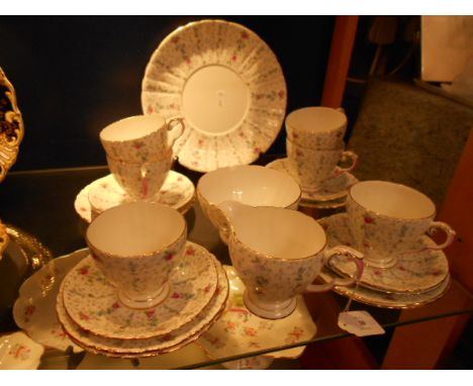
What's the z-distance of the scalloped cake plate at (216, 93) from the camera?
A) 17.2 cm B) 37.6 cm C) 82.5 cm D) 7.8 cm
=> C
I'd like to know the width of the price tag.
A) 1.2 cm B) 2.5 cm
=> B
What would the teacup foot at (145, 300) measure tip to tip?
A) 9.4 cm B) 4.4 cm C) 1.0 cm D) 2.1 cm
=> B
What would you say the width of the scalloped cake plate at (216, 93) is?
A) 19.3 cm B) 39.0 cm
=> A
